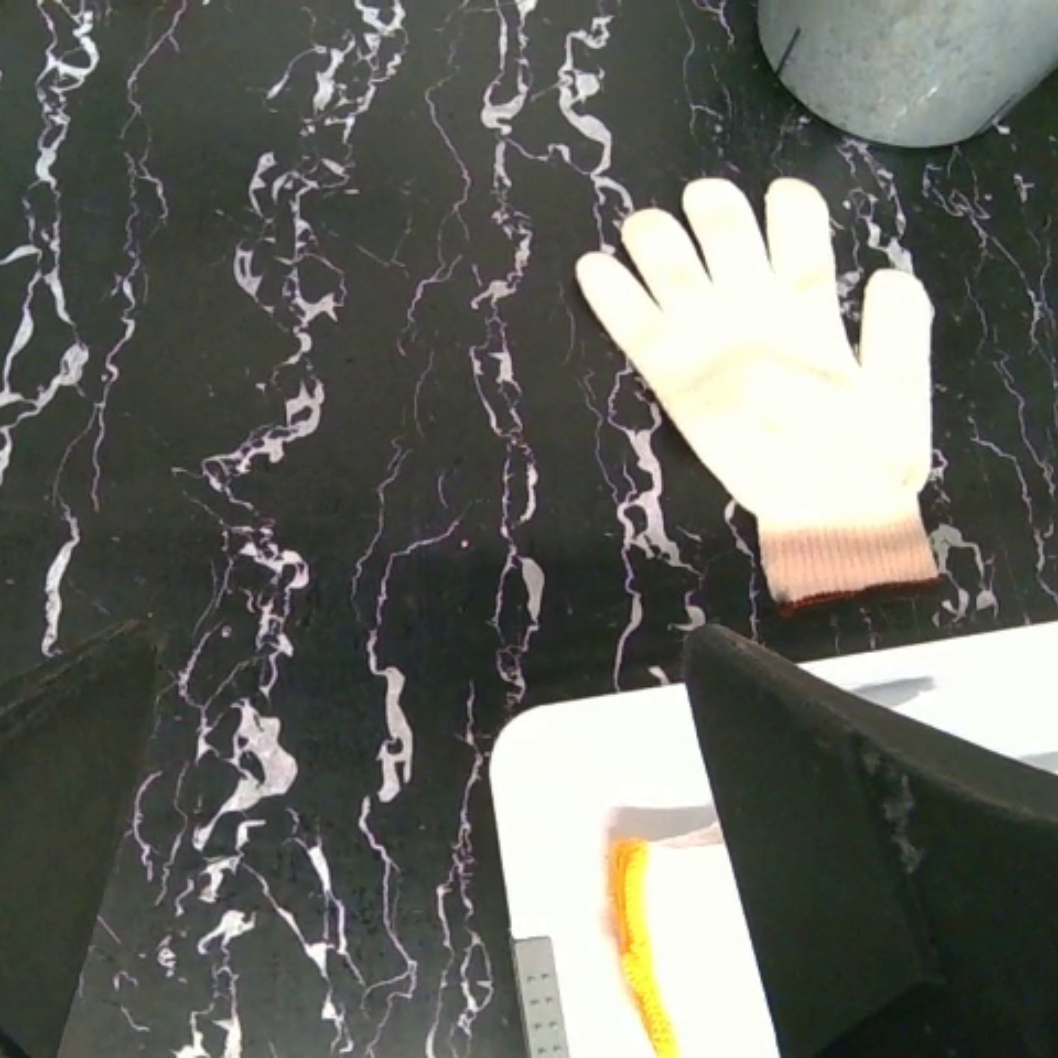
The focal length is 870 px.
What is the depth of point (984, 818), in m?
0.07
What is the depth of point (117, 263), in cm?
40.0
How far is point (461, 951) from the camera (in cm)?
32.5
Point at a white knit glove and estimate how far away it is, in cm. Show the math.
Position in the image: (816, 430)
Edges: (688, 188), (933, 578)
Size in the image = sqrt((933 - 688)^2 + (578 - 188)^2) = 461 px
Physical size ≈ 21.1 cm
Depth = focal length * physical size / size in the image = 870 * 21.1 / 461 = 39.8 cm
